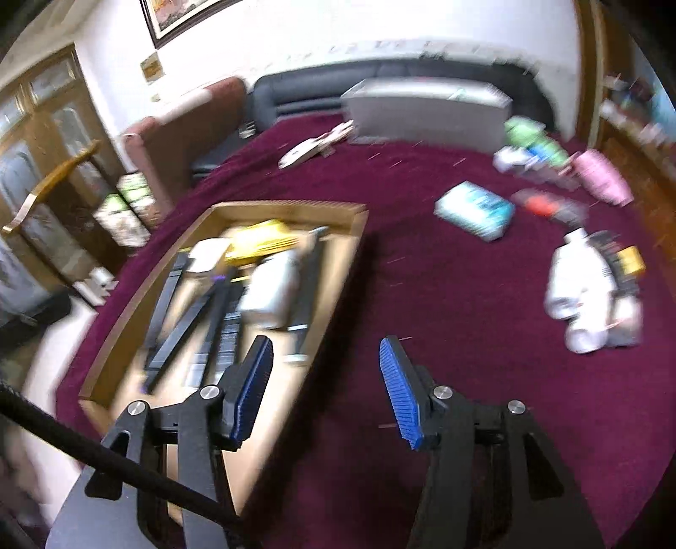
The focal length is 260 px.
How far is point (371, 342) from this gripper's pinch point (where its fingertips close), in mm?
75

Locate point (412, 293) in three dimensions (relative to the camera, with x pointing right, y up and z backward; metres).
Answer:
(0.076, -0.013, -0.215)

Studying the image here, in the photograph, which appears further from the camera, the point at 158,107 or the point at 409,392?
the point at 158,107

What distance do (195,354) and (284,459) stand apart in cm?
12.2

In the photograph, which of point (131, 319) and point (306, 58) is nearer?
point (131, 319)

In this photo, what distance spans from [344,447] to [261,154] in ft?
1.63

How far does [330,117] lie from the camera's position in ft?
1.83

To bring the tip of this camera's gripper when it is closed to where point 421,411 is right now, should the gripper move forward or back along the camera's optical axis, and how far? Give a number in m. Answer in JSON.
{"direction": "back", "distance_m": 0.062}

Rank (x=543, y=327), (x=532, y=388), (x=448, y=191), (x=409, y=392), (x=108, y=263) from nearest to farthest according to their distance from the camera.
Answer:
(x=409, y=392)
(x=532, y=388)
(x=543, y=327)
(x=448, y=191)
(x=108, y=263)

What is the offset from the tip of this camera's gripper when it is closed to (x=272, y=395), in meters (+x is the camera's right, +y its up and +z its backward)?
(-0.040, -0.051, -0.048)

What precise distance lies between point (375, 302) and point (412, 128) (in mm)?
333

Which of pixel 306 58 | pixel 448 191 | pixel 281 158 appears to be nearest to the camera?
pixel 448 191

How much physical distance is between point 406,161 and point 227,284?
1.024 ft

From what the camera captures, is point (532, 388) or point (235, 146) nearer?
point (532, 388)

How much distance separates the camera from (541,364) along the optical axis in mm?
145

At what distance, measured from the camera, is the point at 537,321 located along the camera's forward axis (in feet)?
0.55

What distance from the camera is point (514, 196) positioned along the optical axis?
0.27 meters

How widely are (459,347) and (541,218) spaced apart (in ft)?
0.73

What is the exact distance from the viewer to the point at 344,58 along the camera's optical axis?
1154 mm

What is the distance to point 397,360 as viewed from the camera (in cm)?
9.3

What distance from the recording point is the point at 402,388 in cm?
8.0

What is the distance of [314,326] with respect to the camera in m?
0.20

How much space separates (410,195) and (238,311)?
0.791 feet

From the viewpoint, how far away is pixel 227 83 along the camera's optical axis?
1.25 m

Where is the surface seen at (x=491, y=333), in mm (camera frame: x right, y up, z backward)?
(133, -45, -174)

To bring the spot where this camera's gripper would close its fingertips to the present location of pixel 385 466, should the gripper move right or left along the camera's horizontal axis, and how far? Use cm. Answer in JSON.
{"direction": "right", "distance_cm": 3.8}

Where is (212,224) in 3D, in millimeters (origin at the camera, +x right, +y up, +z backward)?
(-144, 68, -308)
